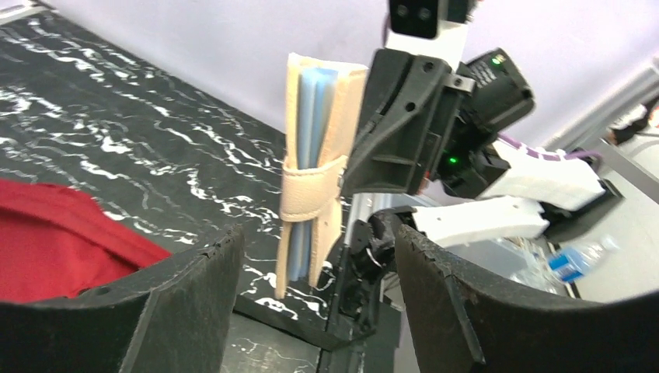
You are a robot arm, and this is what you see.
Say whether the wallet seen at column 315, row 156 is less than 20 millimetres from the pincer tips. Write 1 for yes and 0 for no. 0
